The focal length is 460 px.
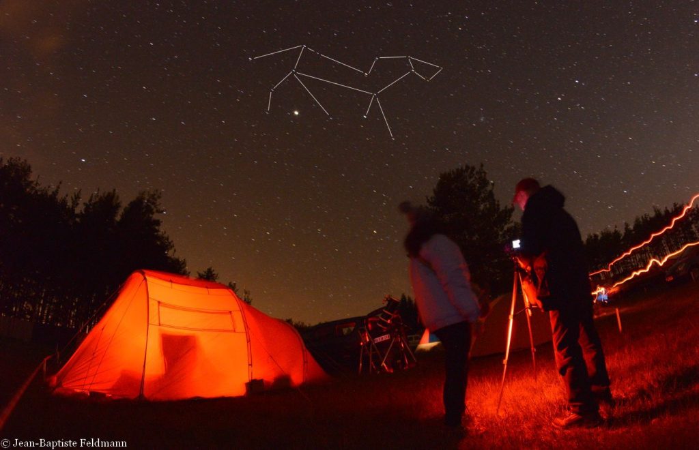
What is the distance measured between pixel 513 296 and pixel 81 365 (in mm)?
6596

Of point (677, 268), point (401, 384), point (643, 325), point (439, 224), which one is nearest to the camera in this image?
point (439, 224)

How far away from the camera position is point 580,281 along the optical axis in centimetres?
317

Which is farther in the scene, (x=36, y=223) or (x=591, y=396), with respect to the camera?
(x=36, y=223)

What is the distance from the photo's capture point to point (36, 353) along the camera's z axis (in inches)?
579

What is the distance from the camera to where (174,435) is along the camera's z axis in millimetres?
4023

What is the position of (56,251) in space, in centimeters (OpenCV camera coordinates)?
(-1514, 136, 2358)

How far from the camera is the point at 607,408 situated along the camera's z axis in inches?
124

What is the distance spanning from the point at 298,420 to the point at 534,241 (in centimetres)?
306

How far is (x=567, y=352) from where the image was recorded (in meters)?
3.08

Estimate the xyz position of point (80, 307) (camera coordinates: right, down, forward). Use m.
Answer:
(-16.62, 5.08, 28.12)

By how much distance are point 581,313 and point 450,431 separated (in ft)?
4.13

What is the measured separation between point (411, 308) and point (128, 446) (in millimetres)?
63152

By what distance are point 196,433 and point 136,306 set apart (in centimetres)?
396

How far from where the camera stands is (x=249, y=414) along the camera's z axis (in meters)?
5.23

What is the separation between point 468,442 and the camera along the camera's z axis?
9.92 ft

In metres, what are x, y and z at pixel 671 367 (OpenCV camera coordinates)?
(2.71, 1.20, 3.84)

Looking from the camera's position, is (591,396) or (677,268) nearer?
(591,396)

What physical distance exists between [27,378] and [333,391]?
16.5 ft

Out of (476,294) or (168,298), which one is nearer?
(476,294)

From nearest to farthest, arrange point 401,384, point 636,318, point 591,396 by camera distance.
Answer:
1. point 591,396
2. point 401,384
3. point 636,318

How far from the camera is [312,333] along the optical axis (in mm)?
13008

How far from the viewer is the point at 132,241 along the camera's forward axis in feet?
85.9
